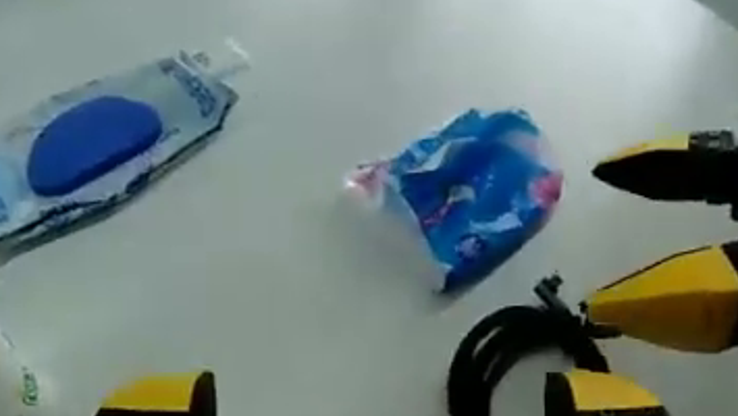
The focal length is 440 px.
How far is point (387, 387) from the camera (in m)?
0.203
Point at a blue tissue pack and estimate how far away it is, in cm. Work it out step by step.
Location: (468, 192)
Endpoints: (425, 135), (517, 251)
Size in pixels = sqrt((517 - 425)**2 + (251 - 135)**2) = 148 px
Real size ~ 9.7 cm
Depth = focal length * real size / size in pixels = 440 * 9.7 / 148 = 28.8 cm
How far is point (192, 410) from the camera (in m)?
0.079
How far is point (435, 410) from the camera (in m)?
0.197
